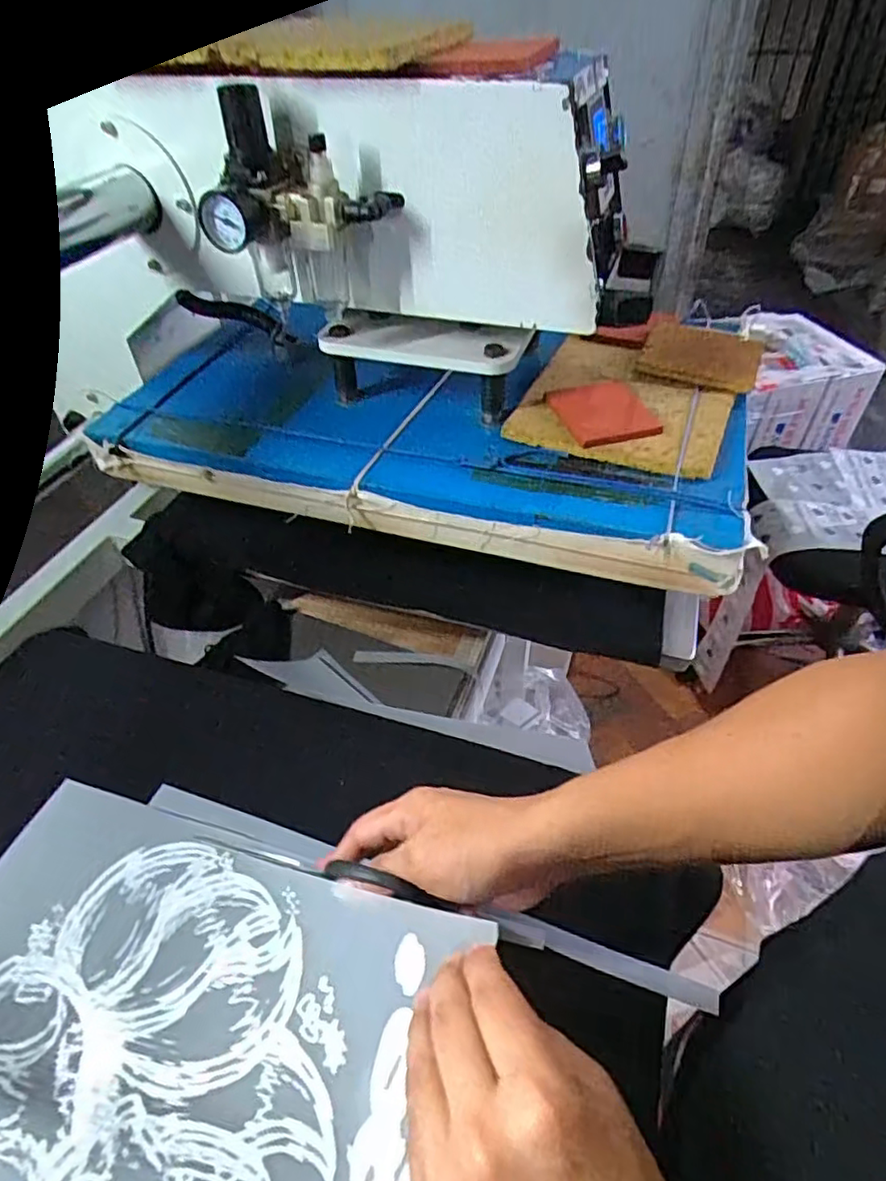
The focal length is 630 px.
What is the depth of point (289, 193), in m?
0.431
